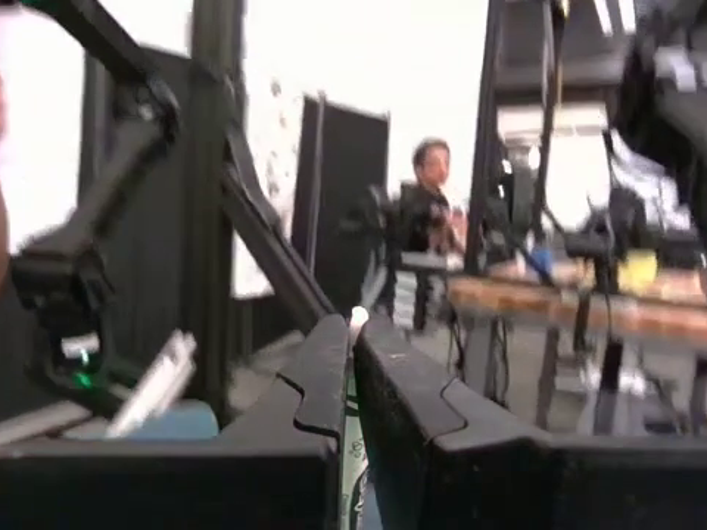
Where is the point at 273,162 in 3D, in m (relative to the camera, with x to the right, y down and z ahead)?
(-0.495, -0.625, 2.896)

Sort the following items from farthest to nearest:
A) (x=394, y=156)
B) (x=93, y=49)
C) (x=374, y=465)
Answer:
1. (x=394, y=156)
2. (x=93, y=49)
3. (x=374, y=465)

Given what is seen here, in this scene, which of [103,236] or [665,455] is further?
[103,236]

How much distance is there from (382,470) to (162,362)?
0.316 metres

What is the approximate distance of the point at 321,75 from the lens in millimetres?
3084

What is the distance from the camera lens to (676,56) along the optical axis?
34.4cm

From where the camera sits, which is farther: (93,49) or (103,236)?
(93,49)

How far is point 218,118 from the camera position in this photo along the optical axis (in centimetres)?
33.7

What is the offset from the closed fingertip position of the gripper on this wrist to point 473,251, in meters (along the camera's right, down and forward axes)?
(0.326, -0.057, 1.248)

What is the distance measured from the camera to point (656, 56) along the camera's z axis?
34.3 cm

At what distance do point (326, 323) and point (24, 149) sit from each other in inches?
73.18

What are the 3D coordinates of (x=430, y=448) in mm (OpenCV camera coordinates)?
(10, 23, 62)

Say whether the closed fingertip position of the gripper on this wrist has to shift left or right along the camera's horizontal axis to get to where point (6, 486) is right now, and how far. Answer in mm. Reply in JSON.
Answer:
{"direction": "left", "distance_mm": 26}

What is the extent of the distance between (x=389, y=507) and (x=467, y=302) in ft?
4.033

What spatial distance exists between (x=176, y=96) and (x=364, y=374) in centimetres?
75.1

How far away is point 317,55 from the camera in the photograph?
303.8cm

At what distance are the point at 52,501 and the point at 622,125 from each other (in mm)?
421

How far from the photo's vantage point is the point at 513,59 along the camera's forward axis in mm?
3681

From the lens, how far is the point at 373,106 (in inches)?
134.10

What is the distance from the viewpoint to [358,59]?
10.742ft

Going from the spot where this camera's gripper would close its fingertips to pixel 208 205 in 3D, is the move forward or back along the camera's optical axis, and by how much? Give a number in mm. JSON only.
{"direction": "forward", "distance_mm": 234}

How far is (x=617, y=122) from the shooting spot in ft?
1.233

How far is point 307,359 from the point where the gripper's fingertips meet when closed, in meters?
0.030

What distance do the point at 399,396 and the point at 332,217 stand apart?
3214mm

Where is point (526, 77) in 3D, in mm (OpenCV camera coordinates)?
(1293, -1416, 3699)

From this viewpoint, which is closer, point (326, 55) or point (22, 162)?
point (22, 162)

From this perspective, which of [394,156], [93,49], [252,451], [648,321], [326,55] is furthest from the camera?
[394,156]
